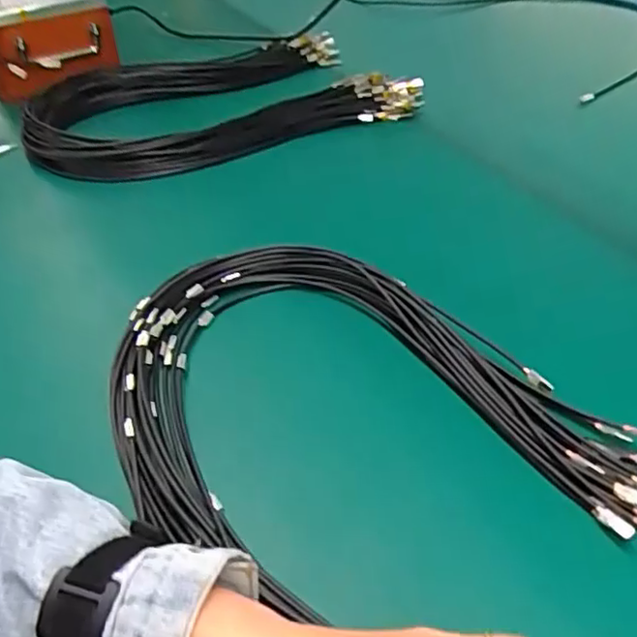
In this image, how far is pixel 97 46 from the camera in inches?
36.28

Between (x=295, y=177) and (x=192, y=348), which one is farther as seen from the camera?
(x=295, y=177)

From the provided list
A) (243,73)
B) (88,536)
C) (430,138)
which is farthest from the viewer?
(243,73)

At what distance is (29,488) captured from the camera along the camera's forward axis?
1.113ft

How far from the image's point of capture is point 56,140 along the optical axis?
2.599 feet

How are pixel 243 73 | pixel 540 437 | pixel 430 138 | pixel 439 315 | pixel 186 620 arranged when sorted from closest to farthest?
pixel 186 620 < pixel 540 437 < pixel 439 315 < pixel 430 138 < pixel 243 73

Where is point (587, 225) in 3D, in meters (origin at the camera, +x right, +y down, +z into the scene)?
(0.418, -0.145, 1.025)

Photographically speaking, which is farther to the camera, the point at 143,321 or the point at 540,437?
the point at 143,321

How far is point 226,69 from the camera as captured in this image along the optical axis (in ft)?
3.121

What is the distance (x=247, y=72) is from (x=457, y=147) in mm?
323

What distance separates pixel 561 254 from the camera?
3.549 ft

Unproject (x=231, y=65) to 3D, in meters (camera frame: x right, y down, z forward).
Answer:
(-0.128, -0.374, 0.974)

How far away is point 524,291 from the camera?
1157 mm

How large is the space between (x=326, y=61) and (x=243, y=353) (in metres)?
0.643

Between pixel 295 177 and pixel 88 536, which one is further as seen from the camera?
pixel 295 177

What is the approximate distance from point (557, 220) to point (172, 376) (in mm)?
731

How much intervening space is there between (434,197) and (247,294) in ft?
1.629

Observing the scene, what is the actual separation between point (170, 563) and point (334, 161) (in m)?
0.714

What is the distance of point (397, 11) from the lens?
3.969 feet

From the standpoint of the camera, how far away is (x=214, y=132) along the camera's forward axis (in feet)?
2.582

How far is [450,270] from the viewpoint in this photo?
1133 millimetres

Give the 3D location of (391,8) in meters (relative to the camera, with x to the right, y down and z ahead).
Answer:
(0.134, -0.567, 1.205)

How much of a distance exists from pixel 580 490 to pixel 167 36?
3.325ft
